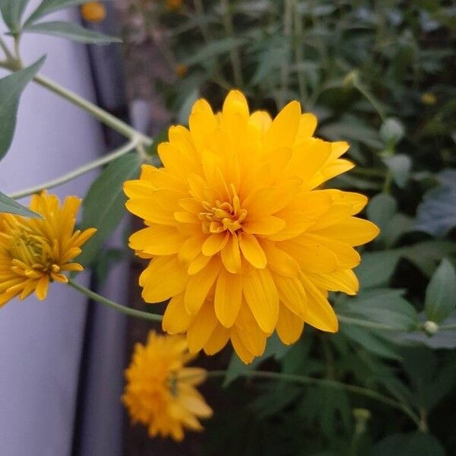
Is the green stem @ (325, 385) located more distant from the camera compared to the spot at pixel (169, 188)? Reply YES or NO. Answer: YES
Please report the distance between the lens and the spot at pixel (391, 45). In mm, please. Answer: 376 mm.
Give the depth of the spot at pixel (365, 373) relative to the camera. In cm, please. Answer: About 29.4 cm.
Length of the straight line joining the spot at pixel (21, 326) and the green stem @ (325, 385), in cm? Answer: approx 12.1 cm
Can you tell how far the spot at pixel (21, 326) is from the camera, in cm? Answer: Its depth is about 30.3 cm.
